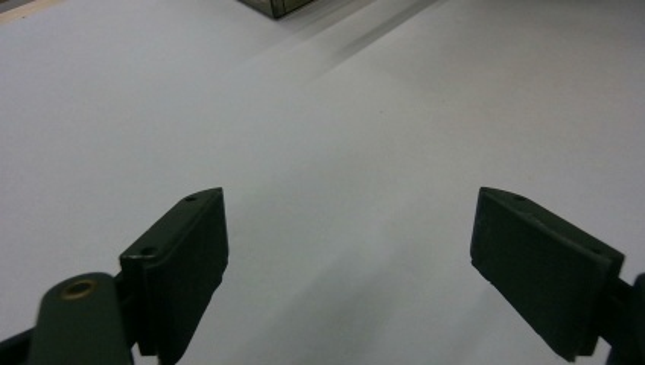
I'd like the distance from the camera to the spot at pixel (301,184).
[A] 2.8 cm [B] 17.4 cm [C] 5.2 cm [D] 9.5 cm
B
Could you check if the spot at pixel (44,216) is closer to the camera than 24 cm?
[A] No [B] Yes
B
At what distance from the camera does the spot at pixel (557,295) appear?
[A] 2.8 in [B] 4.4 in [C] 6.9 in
A
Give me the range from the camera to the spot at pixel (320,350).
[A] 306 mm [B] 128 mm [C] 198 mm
B
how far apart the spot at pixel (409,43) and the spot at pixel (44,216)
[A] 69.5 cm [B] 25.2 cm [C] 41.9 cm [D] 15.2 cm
B
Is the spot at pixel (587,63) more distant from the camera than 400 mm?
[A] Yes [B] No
B
